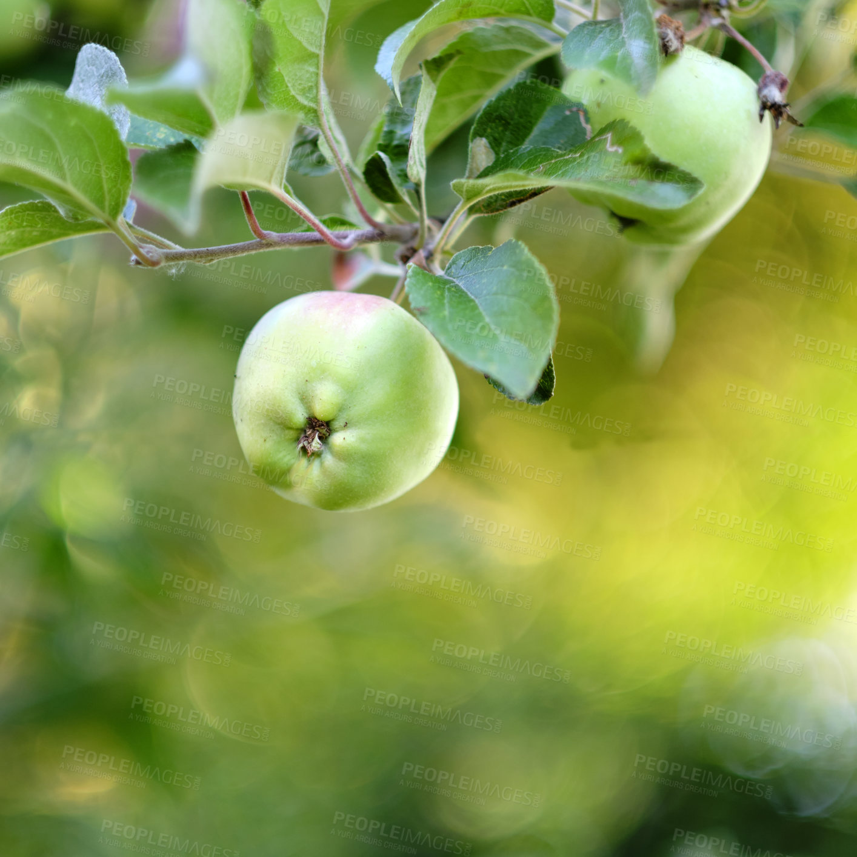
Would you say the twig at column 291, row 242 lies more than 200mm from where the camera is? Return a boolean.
True
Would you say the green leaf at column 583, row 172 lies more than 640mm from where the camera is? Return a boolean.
False
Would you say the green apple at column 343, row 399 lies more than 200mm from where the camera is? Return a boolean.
True
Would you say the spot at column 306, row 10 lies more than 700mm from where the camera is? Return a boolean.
False
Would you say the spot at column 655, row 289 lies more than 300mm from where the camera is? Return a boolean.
True
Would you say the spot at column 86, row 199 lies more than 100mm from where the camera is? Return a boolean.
True
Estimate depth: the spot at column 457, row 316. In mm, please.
About 298mm.
